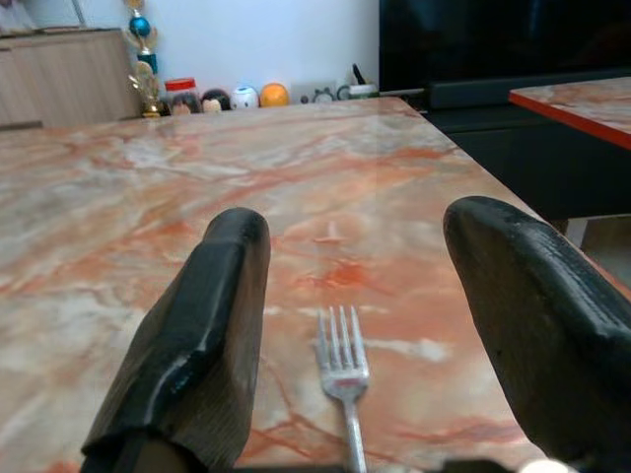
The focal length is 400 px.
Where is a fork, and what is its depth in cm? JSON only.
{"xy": [342, 367], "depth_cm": 20.6}
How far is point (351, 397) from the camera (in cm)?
18.9
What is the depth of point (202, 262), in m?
0.070
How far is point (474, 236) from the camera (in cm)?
8.9
